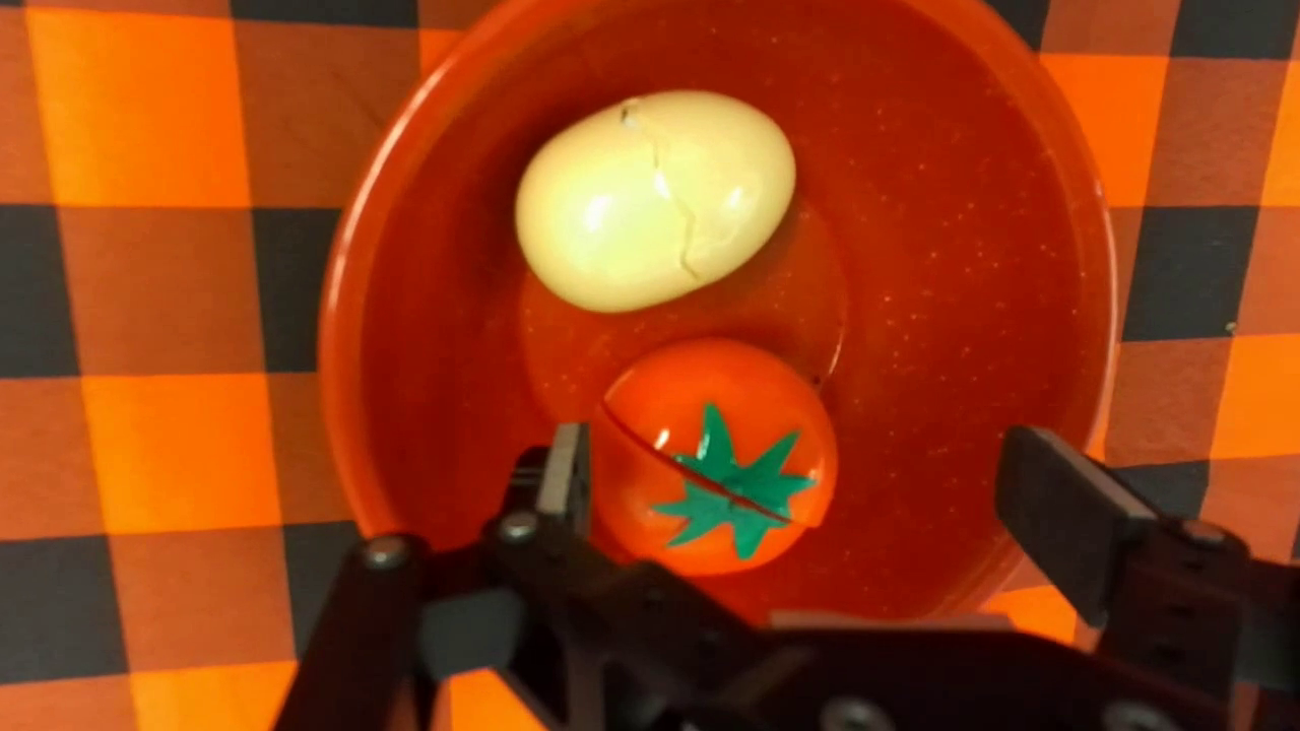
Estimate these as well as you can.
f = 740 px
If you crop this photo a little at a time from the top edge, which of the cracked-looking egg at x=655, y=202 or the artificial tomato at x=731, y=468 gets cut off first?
the cracked-looking egg
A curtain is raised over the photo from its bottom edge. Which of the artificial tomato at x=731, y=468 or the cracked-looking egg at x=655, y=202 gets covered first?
the artificial tomato
